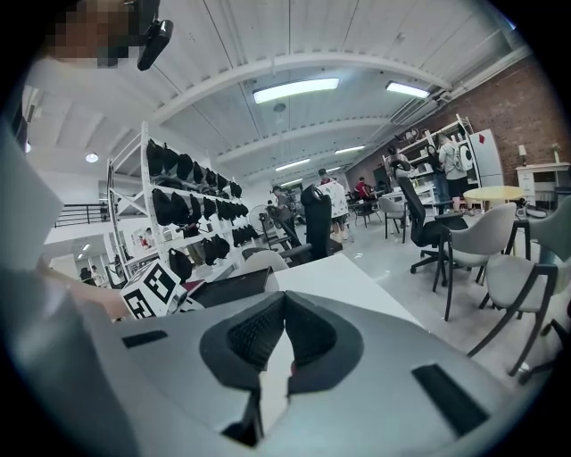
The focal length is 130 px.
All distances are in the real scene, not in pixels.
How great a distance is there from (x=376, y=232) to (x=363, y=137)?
319.6 centimetres

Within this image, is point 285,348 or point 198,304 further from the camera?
point 198,304

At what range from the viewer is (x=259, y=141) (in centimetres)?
279.2

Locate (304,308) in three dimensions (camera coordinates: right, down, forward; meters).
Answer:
(0.013, 0.054, 0.080)

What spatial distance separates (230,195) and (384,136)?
5049 mm

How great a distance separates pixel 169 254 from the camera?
67.5 cm

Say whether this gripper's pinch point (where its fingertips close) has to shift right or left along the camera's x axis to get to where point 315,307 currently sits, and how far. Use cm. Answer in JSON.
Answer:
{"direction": "right", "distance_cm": 2.6}

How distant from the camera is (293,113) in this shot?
2.18 m

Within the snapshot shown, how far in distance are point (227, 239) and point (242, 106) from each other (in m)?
2.06

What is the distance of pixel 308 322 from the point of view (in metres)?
0.08

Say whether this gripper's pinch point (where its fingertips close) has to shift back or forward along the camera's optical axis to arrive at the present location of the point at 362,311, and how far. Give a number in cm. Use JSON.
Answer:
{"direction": "back", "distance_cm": 3.8}

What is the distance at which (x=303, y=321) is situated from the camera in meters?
0.08

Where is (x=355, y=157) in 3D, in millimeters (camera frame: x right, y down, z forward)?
(2349, -2300, 3935)

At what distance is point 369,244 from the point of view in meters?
2.13

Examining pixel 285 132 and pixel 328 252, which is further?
pixel 285 132

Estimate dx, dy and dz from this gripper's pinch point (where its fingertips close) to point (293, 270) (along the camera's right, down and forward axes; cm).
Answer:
(3.9, 11.4, 38.9)

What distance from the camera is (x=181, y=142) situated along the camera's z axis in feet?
5.58

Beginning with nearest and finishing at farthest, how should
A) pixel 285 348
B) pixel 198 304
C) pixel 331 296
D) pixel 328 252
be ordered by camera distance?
pixel 285 348 < pixel 198 304 < pixel 331 296 < pixel 328 252

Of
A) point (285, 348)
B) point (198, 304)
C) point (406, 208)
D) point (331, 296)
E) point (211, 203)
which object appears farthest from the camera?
point (406, 208)

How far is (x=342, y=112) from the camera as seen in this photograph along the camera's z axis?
2.37 metres

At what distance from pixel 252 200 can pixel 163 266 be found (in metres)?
4.09

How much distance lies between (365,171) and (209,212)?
15.353ft

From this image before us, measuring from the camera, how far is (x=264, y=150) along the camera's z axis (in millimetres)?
3187

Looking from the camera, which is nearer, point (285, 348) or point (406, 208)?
point (285, 348)

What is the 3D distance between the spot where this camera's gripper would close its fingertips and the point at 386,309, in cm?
22.9

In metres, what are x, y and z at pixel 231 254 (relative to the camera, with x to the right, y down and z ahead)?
(-0.656, 0.351, 1.552)

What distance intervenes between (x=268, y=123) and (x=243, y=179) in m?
2.07
